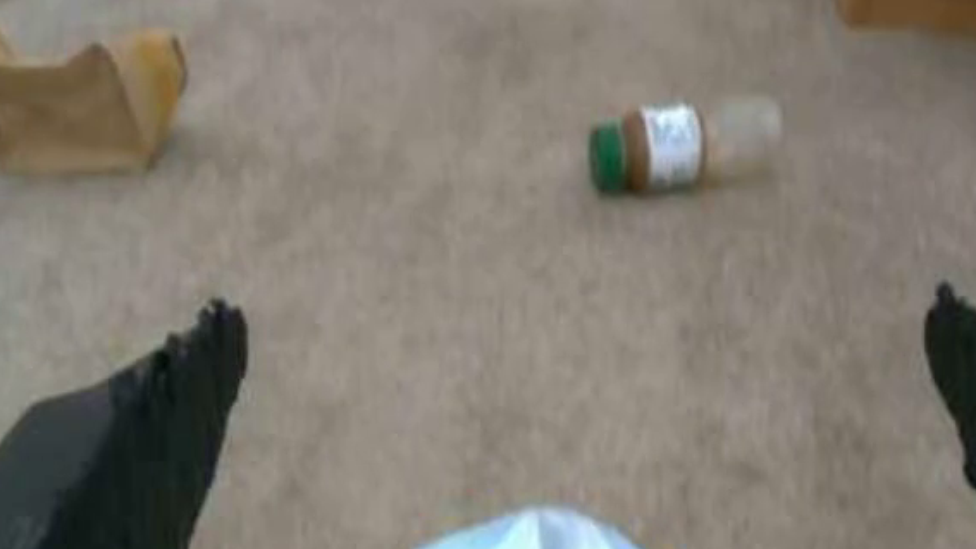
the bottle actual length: 173 millimeters.
